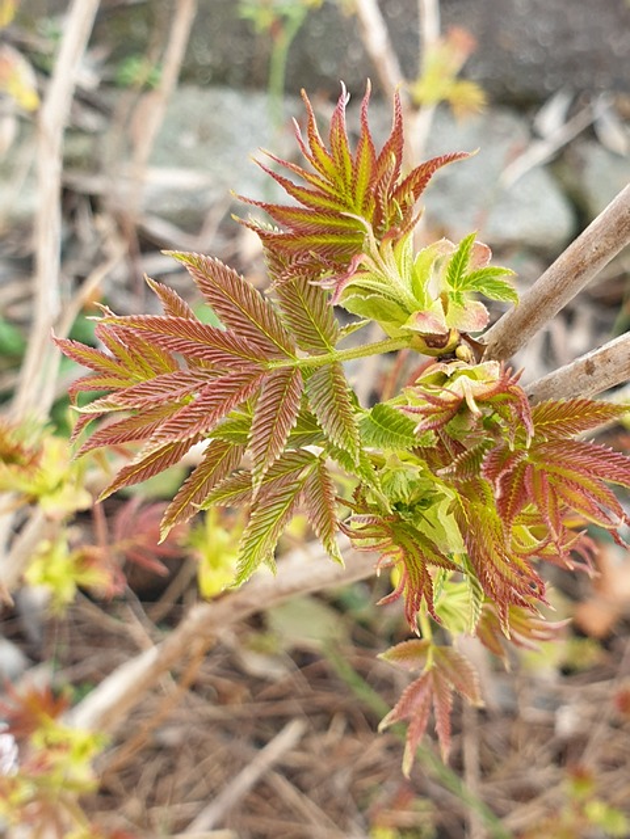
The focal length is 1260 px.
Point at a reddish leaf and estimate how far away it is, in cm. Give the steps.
Pixel: (239, 306)
Edges: (172, 252), (292, 355)
Span in the image = √((292 − 172)² + (355 − 252)²) = 158 px
Actual span ≈ 3.9 cm
Depth = focal length × actual span / span in the image = 1260 × 3.9 / 158 = 31.1 cm
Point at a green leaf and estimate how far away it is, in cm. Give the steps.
Pixel: (274, 417)
Edges: (255, 485), (290, 367)
Span in the image = √((290 − 255)² + (485 − 367)²) = 123 px
Actual span ≈ 2.9 cm
Depth = focal length × actual span / span in the image = 1260 × 2.9 / 123 = 29.7 cm
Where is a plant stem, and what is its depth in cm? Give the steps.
Pixel: (344, 354)
Edges: (268, 367), (410, 341)
Span in the image = √((410 − 268)² + (367 − 341)²) = 144 px
Actual span ≈ 3.5 cm
Depth = focal length × actual span / span in the image = 1260 × 3.5 / 144 = 30.6 cm
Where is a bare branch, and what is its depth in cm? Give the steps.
Pixel: (209, 627)
Edges: (67, 721), (348, 548)
Span in the image = √((348 − 67)² + (721 − 548)²) = 330 px
Actual span ≈ 13.3 cm
Depth = focal length × actual span / span in the image = 1260 × 13.3 / 330 = 50.8 cm
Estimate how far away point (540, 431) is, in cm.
29.5
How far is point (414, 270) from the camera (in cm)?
30.6
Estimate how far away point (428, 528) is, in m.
0.315
